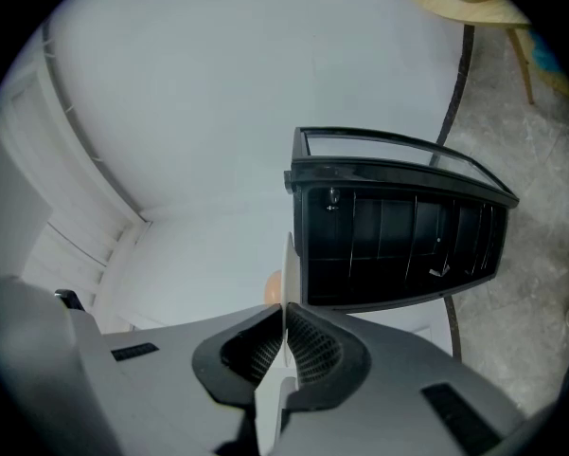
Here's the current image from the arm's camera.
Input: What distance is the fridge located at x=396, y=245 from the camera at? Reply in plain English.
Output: The depth of the fridge located at x=396, y=245 is 60.9 cm.
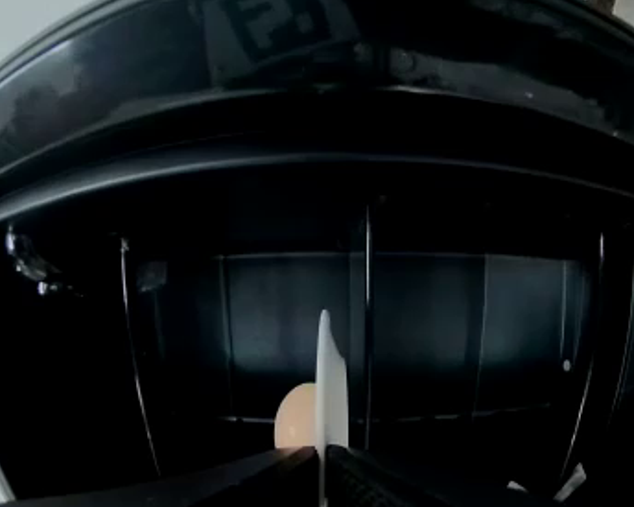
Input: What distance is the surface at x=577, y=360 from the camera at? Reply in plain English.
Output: The depth of the surface at x=577, y=360 is 38.0 cm.
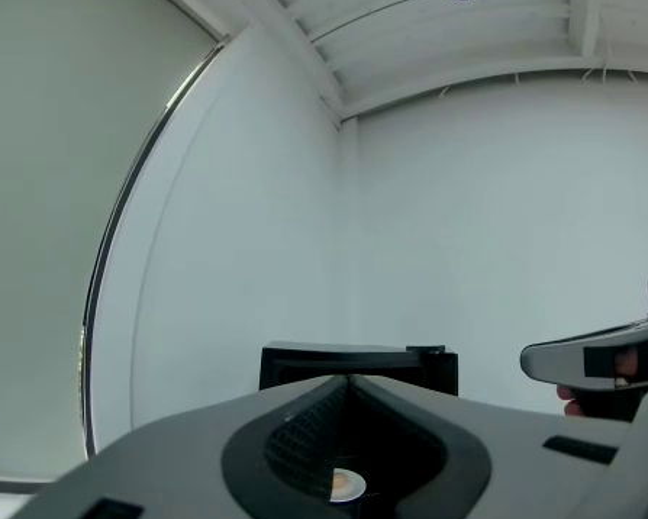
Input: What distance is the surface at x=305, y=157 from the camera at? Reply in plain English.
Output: The depth of the surface at x=305, y=157 is 127.4 cm.
